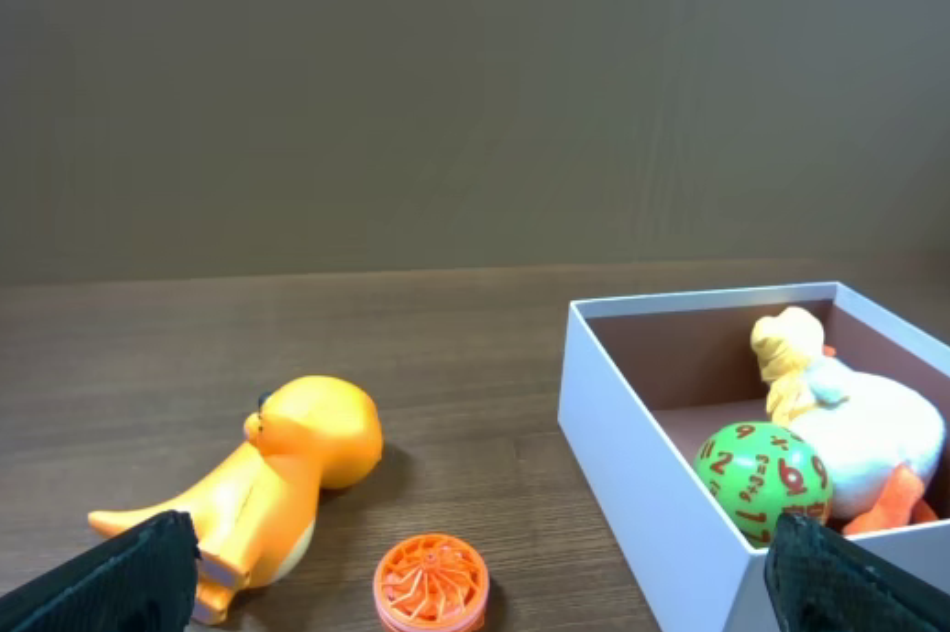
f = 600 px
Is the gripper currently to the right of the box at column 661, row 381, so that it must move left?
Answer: no
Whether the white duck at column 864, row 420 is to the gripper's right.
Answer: yes
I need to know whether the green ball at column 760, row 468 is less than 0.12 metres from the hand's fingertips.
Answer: no
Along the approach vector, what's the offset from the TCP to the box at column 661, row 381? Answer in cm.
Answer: Close to 27.8 centimetres.
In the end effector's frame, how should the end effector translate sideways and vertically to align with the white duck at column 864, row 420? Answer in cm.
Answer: The in-plane displacement from the gripper axis to the white duck at column 864, row 420 amounts to 19.6 centimetres to the right and 10.4 centimetres down.
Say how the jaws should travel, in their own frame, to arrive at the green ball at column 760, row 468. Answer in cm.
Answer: You'd move 13.0 centimetres to the right, 10.9 centimetres down and 15.3 centimetres forward.
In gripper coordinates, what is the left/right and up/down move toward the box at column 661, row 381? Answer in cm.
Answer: To line the gripper up with the box at column 661, row 381 in its own frame, it should move 11.9 centimetres to the right and 13.7 centimetres down.
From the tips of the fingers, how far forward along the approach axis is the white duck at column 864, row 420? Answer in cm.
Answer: It's 18.4 centimetres.
